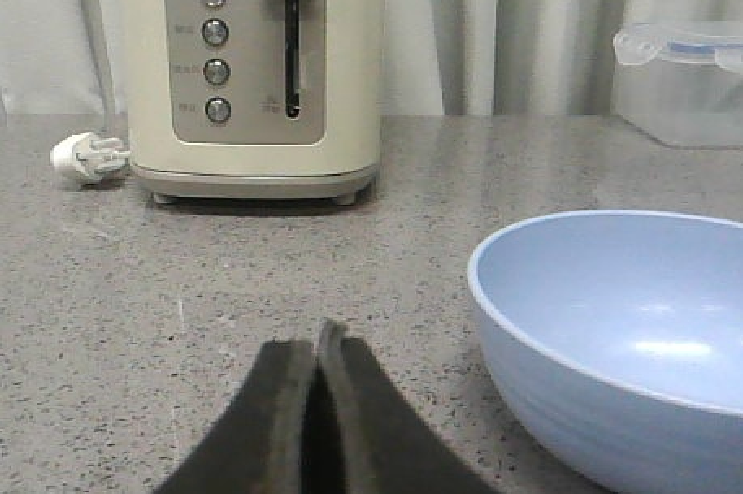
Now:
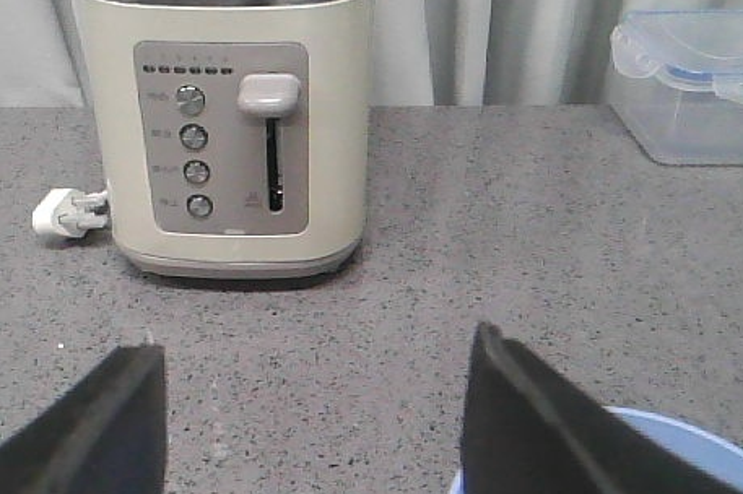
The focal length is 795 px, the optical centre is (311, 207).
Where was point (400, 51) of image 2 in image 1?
[411, 60]
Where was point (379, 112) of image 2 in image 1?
[392, 119]
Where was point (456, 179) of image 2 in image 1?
[469, 155]
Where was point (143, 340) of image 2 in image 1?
[157, 243]
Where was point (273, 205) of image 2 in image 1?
[291, 110]
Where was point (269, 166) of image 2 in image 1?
[287, 66]
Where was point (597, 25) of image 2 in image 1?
[600, 48]
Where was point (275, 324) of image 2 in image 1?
[291, 235]
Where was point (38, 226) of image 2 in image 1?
[56, 162]
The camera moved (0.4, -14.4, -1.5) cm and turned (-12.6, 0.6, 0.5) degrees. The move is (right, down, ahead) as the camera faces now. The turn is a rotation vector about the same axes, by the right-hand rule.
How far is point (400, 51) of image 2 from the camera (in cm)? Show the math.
Same point in image 1: (411, 60)
Lens distortion: small
Without the rotation = (411, 60) rotated by (12.6, -0.6, -0.5) degrees = (407, -132)
Parallax in y = -132 - 51 = -183 px
Pixels from centre = -132 - 207 = -339 px
Depth = (focal length * move down - pixels from centre * move ahead) / parallax = (795 * (-14.4) - (-339) * (-1.5)) / (-183) = (-11448 - 508.5) / (-183) = -11956.5 / (-183) = 65.3 cm
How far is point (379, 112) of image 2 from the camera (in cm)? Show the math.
Same point in image 1: (392, 119)
Lens distortion: small
Without the rotation = (392, 119) rotated by (12.6, -0.6, -0.5) degrees = (386, -66)
Parallax in y = -66 - 112 = -178 px
Pixels from centre = -66 - 207 = -273 px
Depth = (focal length * move down - pixels from centre * move ahead) / parallax = (795 * (-14.4) - (-273) * (-1.5)) / (-178) = (-11448 - 409.5) / (-178) = -11857.5 / (-178) = 66.6 cm
